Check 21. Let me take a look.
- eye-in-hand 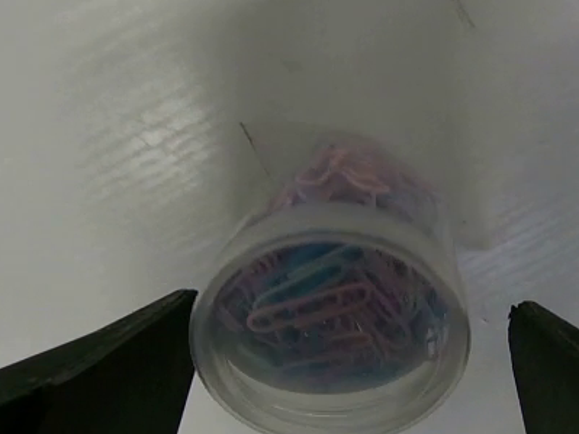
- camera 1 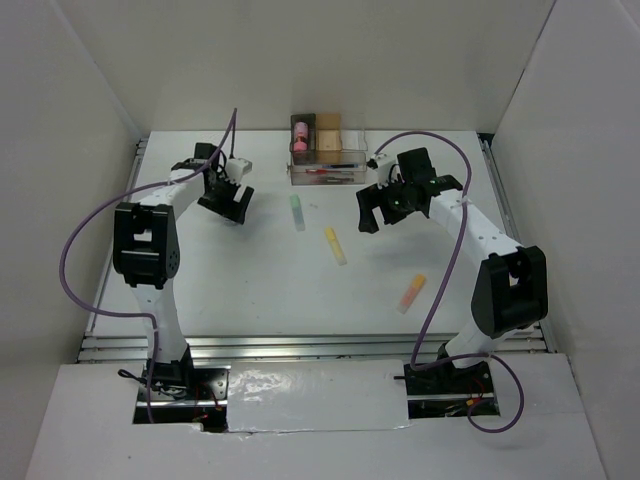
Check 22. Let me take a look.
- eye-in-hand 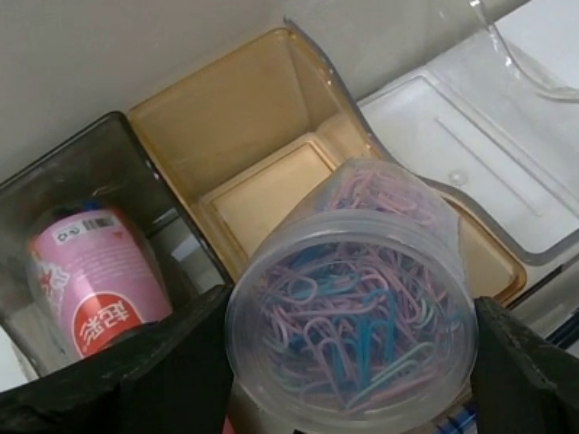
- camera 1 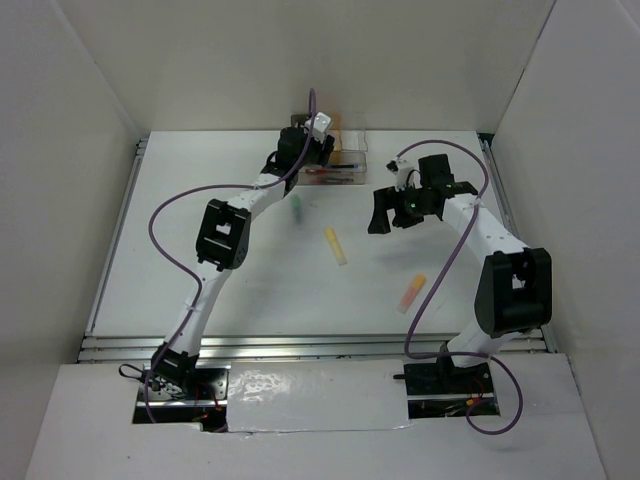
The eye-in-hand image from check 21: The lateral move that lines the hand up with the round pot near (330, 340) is 0.4 cm to the left.
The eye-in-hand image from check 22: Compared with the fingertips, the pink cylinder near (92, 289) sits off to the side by 10.4 cm to the left.
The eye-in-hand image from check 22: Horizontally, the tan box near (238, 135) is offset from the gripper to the left.
